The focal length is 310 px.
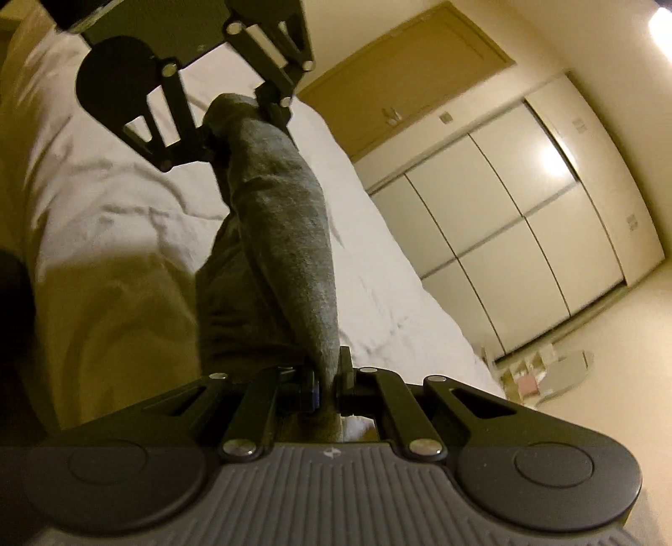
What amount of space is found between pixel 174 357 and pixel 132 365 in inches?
1.50

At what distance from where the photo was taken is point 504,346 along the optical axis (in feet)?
6.69

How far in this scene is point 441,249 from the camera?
2098 millimetres

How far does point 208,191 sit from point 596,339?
2300 millimetres

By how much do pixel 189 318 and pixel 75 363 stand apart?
0.369 ft

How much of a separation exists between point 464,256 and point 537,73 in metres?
1.56

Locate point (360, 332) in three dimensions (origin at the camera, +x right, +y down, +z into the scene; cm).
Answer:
(4.9, 8.9, 56.6)

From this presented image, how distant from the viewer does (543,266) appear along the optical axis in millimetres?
1853

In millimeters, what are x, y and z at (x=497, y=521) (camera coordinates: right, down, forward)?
(27, 40, 35)

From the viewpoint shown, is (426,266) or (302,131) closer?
(302,131)

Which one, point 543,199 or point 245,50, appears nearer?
point 245,50

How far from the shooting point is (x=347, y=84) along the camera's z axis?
6.655ft

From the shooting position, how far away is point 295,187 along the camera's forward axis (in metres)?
0.12

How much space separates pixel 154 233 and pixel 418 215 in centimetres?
205.2

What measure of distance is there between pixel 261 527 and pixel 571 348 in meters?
2.35

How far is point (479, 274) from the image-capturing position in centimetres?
203.1

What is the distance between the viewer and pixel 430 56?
1.78 m

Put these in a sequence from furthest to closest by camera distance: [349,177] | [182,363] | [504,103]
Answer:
1. [504,103]
2. [349,177]
3. [182,363]

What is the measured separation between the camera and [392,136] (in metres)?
2.02

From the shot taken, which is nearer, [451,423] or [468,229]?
[451,423]

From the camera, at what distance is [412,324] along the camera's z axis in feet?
2.56

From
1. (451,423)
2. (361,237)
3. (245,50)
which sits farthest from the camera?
(361,237)

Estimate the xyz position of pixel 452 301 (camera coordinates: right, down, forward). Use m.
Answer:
(0.850, 0.132, 2.125)
